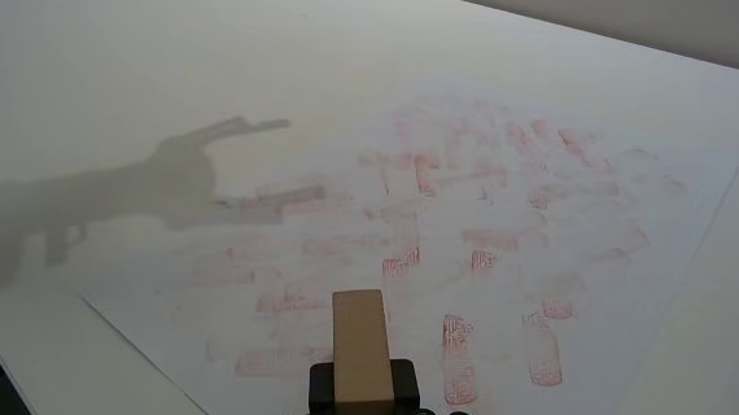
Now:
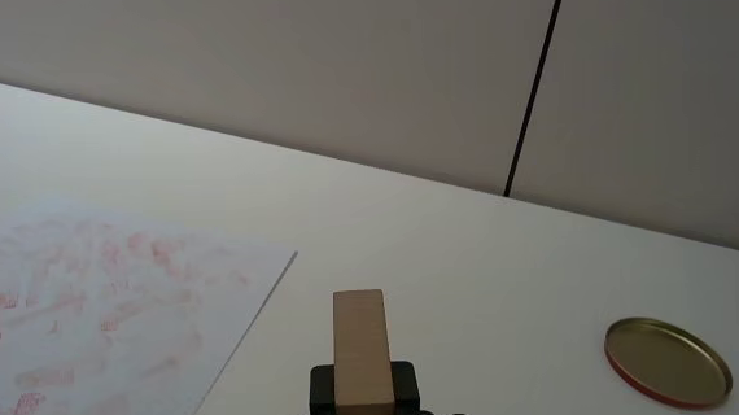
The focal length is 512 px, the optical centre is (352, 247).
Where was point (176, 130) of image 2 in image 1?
[541, 27]
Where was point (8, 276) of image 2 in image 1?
[424, 140]
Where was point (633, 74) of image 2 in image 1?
out of view
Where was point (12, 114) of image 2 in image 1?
[377, 1]
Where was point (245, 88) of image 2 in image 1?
out of view
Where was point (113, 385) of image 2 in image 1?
[563, 262]
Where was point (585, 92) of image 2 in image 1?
out of view
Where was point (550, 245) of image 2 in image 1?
out of view
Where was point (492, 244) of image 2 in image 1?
out of view
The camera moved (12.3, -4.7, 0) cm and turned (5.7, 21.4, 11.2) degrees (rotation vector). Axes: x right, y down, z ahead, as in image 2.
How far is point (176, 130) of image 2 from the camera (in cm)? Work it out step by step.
Same point in image 1: (541, 27)
Lens distortion: small
Without the rotation = (541, 27) rotated by (-5.7, -21.4, -11.2) degrees = (303, 82)
Shift in x = 303 - 176 = 127 px
Pixels from centre = 303 - 352 = -49 px
Depth = (focal length × move right - pixels from centre × move ahead) / shift = (512 × 12.3 - (-49) × 0) / 127 = (6297.6 - 0) / 127 = 6297.6 / 127 = 49.6 cm
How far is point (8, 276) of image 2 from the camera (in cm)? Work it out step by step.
Same point in image 1: (424, 140)
Lens distortion: small
Without the rotation = (424, 140) rotated by (-5.7, -21.4, -11.2) degrees = (214, 198)
Shift in x = 214 - 8 = 206 px
Pixels from centre = 214 - 352 = -138 px
Depth = (focal length × move right - pixels from centre × move ahead) / shift = (512 × 12.3 - (-138) × 0) / 206 = (6297.6 - 0) / 206 = 6297.6 / 206 = 30.6 cm
